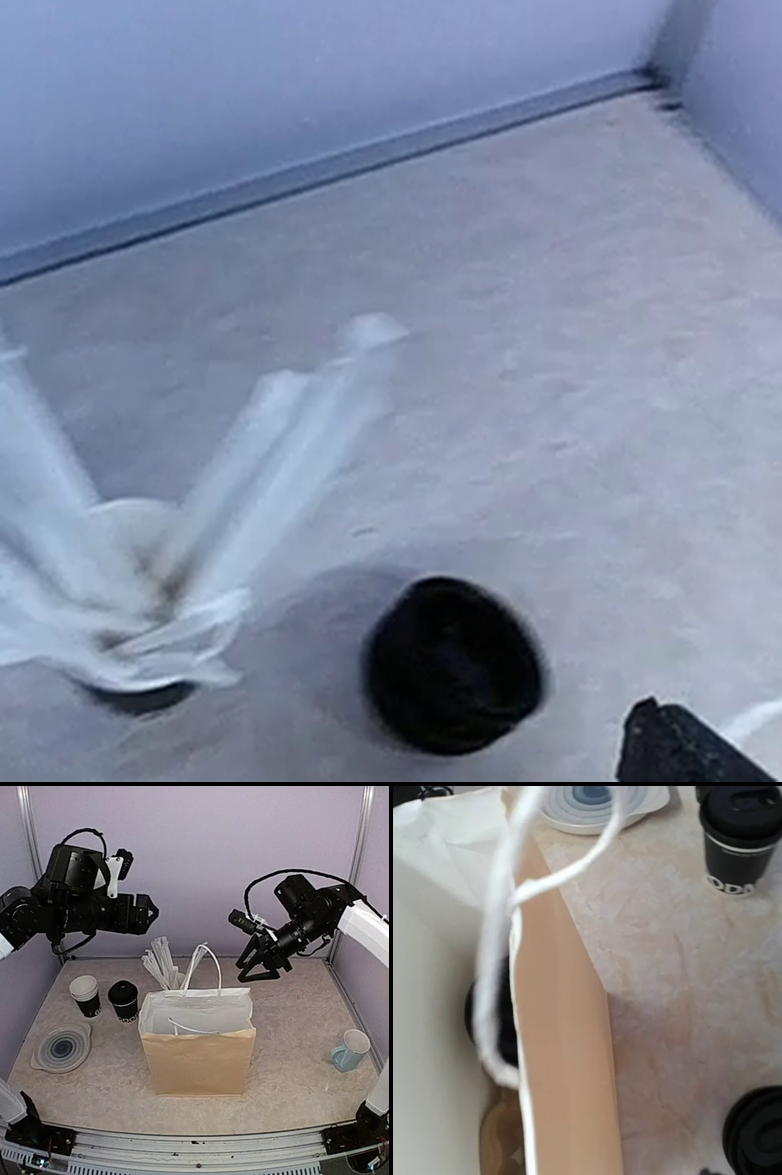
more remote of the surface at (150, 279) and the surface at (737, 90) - The surface at (737, 90).
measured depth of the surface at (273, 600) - 54.7 cm.
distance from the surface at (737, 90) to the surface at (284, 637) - 66.1 cm.
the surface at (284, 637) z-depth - 53.5 cm.
